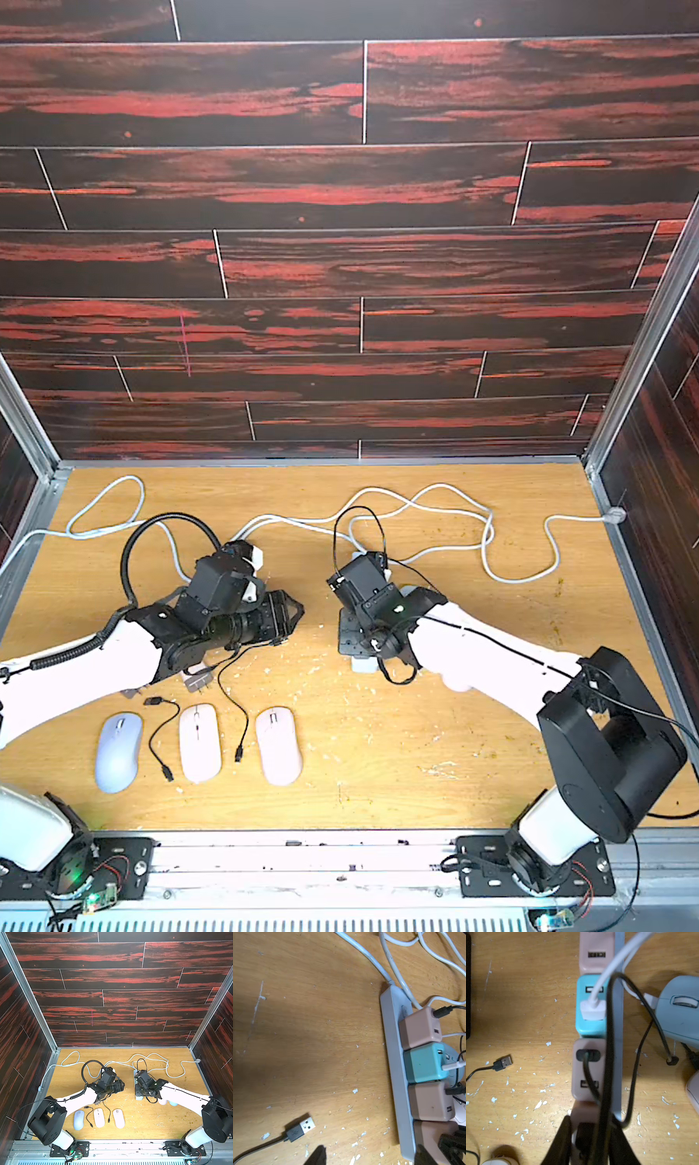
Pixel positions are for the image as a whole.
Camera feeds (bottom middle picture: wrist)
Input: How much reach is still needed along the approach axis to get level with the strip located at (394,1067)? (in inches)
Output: 5.1 inches.
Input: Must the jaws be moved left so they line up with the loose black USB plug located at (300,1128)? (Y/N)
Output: Y.
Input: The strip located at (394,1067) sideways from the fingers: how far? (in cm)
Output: Right: 3.8 centimeters.
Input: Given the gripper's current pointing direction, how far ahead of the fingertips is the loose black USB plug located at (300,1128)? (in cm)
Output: 5.2 centimeters.
